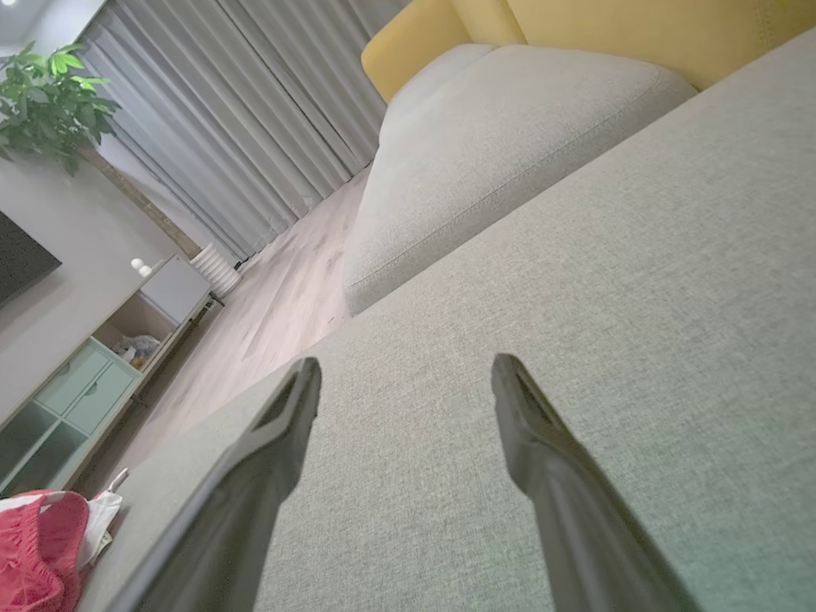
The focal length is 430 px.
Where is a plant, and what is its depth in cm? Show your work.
Pixel: (57, 112)
Edges: (1, 156), (80, 76)
Apparent span = √((80 - 1)² + (156 - 76)²) = 112 px
True span ≈ 71.3 cm
Distance = focal length · true span / apparent span = 430 · 71.3 / 112 = 273.7 cm
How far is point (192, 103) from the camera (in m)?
3.348
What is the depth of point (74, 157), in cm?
292.1
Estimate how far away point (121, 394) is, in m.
2.153
